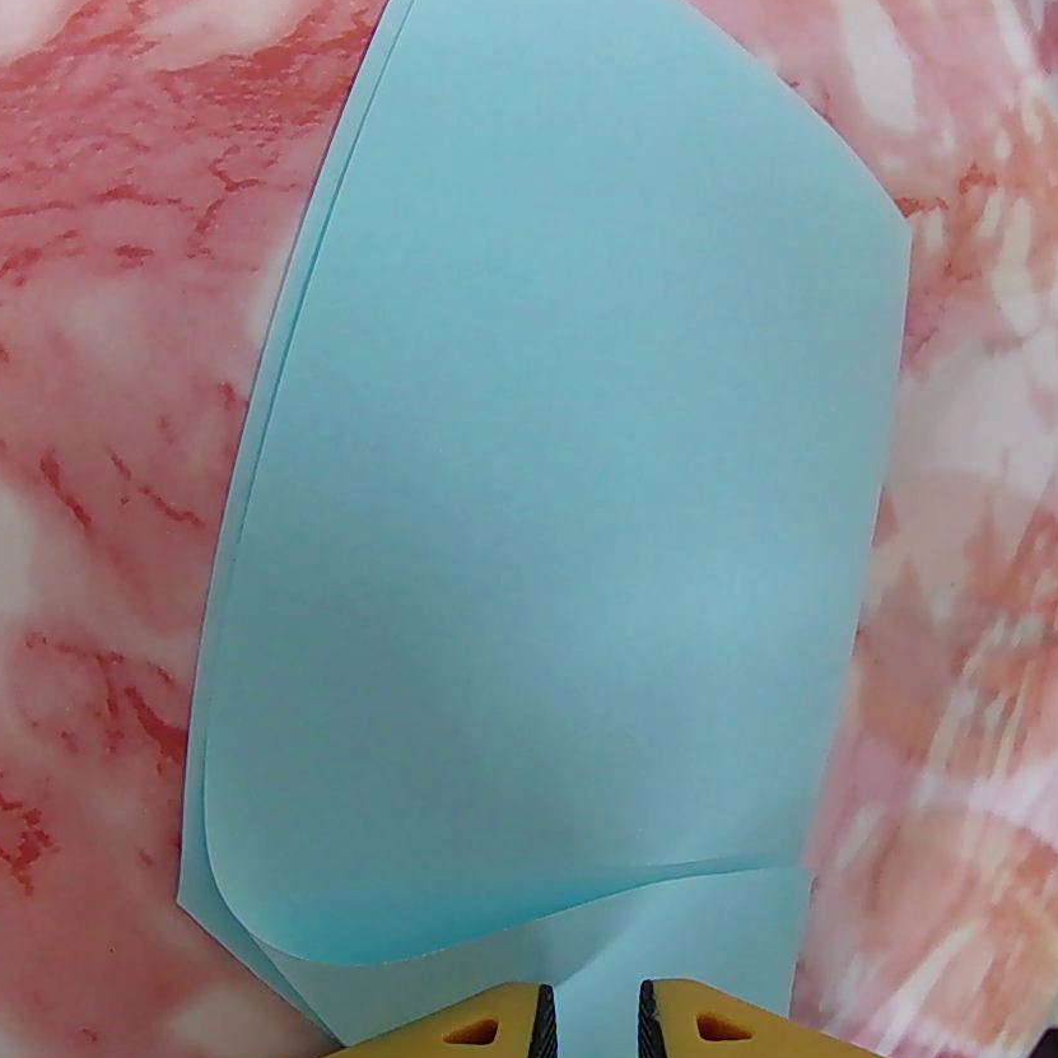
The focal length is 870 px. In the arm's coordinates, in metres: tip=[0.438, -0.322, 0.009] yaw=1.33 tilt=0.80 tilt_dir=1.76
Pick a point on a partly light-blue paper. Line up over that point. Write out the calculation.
Partly light-blue paper: pixel (544, 545)
Spot straight below the gripper: (534, 980)
Gap right in the image ≈ 0.002 m
Gap up in the image ≈ 0.050 m
Image right, in the arm's axes = (cos(yaw), sin(yaw)) = (cos(1.33), sin(1.33)) = (0.238, 0.971)
Image up, in the arm's axes = (-sin(yaw), cos(yaw)) = (-0.971, 0.238)
Move = gap right · image right + gap up · image up = 0.002 · (0.238, 0.971) + 0.050 · (-0.971, 0.238) = (-0.048, 0.014) m
Goal = tip + move = (0.438, -0.322) + (-0.048, 0.014) = (0.390, -0.308) m
Length of the move = √((-0.048)² + 0.014²) = 0.050 m
Lined up before the move (within 0.02 m)? 0.050 ≥ 0.02, so no
